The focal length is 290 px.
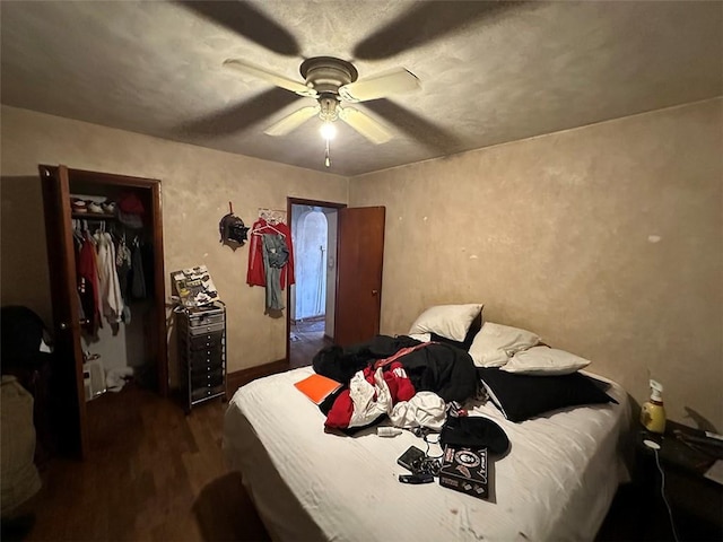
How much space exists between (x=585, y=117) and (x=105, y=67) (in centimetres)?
270

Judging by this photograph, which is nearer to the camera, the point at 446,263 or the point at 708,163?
the point at 708,163

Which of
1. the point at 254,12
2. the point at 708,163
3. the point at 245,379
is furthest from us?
the point at 245,379

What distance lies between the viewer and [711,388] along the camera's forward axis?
158cm

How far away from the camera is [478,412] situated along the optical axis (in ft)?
5.20

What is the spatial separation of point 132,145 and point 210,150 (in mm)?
592

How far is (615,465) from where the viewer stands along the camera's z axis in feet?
4.91

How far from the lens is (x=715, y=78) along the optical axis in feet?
4.45

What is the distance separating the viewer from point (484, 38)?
3.68ft

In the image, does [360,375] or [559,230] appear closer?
[360,375]

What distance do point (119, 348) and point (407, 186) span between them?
3.41 metres

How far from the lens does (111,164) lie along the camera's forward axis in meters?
2.26

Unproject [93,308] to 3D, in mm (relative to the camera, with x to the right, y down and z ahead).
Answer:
(-2339, 330, 2496)

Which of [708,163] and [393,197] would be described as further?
[393,197]

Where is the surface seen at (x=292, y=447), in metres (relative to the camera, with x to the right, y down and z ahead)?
(-0.30, 0.77, 1.24)

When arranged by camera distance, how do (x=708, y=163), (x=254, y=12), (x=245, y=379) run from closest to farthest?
(x=254, y=12)
(x=708, y=163)
(x=245, y=379)

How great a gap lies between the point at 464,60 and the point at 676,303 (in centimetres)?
181

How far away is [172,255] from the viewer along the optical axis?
8.59ft

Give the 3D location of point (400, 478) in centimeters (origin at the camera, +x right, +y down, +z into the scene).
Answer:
(15, 79, 109)

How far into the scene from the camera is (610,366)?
1.90 metres

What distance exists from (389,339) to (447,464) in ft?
3.53

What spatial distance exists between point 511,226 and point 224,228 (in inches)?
103

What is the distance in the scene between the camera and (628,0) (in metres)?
0.93
